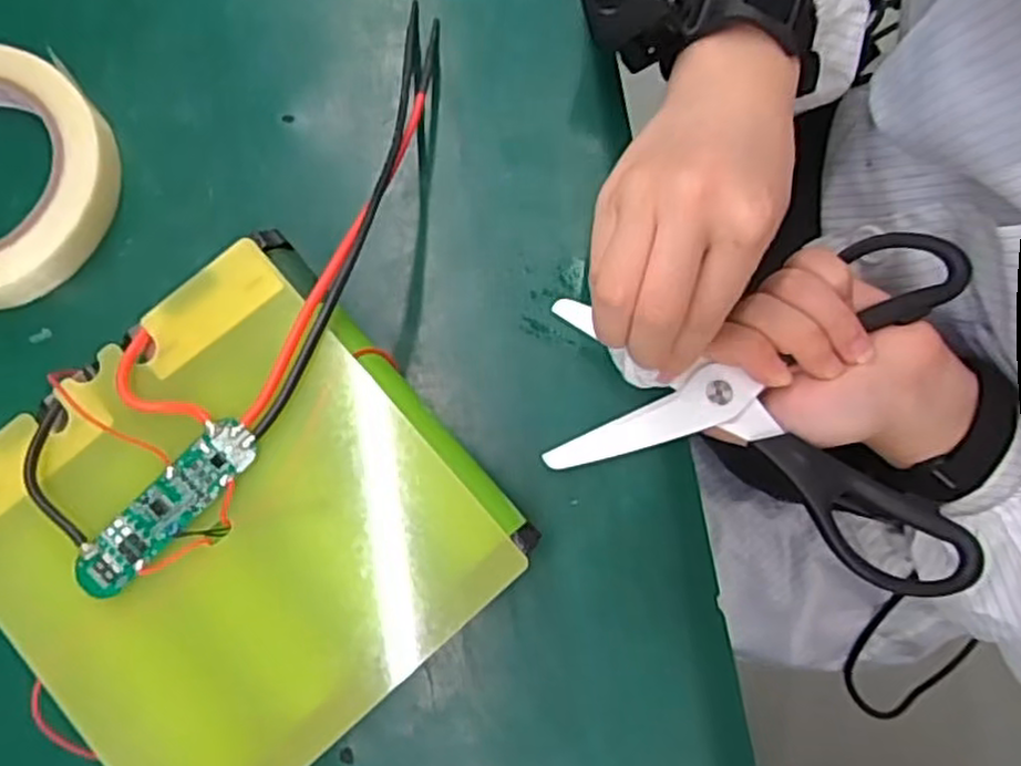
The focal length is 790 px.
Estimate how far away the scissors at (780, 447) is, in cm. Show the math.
Edge pixels: (554, 302), (946, 302)
True size across the view ~ 15.9 cm
Size in pixels = 946 - 554 = 392 px
Depth = focal length * true size / size in pixels = 790 * 15.9 / 392 = 32.0 cm
